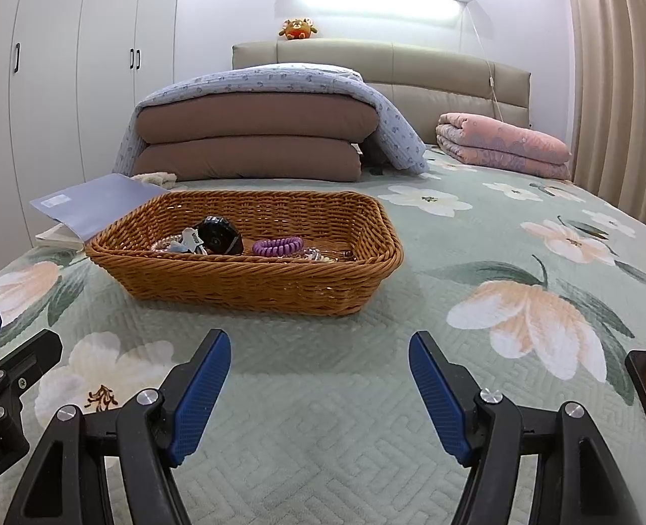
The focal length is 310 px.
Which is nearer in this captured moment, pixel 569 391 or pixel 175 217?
pixel 569 391

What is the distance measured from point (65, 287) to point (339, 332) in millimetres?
327

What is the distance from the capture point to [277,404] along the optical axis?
0.18 meters

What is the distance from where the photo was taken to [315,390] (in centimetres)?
19.4

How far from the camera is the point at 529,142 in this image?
1070mm

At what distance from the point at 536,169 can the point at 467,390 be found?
4.813 feet

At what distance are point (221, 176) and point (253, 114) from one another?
0.567 feet

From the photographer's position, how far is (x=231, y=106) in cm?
65.9

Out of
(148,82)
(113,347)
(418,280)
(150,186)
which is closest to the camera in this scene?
(113,347)

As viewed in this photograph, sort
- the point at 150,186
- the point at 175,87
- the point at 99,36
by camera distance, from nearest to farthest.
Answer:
the point at 150,186 < the point at 175,87 < the point at 99,36

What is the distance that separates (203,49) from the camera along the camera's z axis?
1636mm

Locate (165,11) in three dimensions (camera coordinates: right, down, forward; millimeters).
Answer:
(-1069, -1687, 1353)

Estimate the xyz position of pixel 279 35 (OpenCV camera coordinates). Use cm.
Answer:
(-27.8, -144.5, 156.6)

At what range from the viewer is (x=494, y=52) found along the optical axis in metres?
1.47

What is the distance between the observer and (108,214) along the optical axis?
0.43 m

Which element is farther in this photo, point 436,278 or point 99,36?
point 99,36

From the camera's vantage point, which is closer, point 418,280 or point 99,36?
point 418,280

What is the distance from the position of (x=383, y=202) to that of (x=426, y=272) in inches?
10.38

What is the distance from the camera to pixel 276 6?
1485 millimetres

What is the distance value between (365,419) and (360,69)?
1.80 meters

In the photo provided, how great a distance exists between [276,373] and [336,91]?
0.68 meters

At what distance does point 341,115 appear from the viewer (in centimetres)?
68.2

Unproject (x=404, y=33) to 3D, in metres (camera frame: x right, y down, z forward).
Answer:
(0.522, -1.452, 1.516)
